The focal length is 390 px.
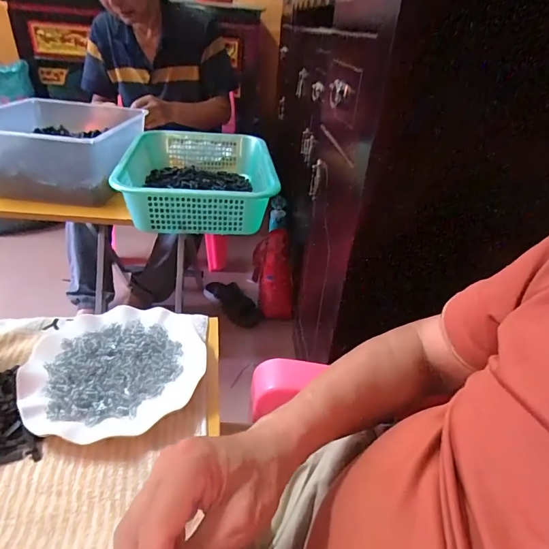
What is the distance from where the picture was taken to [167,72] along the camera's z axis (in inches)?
47.92

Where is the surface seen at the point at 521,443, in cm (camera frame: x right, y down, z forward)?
(14.7, 10.1, 23.0)

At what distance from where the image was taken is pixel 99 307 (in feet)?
3.784

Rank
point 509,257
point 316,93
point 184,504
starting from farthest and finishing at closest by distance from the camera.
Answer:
point 316,93 → point 509,257 → point 184,504

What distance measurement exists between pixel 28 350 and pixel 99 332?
0.082 m

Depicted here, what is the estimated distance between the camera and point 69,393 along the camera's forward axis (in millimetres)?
387

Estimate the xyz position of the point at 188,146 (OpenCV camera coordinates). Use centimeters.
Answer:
(-21.7, -32.3, 97.4)

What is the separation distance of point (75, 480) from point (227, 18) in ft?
5.042

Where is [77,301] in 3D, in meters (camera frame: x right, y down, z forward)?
(-0.586, 0.080, 1.154)

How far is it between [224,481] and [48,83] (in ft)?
5.944

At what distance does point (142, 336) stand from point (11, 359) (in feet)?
0.471

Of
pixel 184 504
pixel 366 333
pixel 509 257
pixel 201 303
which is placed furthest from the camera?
pixel 201 303

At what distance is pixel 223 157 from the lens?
1016mm

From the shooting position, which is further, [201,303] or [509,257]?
[201,303]

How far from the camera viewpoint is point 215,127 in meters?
1.374

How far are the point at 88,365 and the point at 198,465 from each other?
24.4cm

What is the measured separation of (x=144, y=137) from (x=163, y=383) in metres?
0.702

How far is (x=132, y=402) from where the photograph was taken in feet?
1.293

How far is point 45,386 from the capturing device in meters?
0.391

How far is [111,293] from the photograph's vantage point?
3.955 ft

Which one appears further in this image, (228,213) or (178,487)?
(228,213)

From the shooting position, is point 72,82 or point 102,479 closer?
point 102,479

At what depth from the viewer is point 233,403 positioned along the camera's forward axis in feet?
3.599
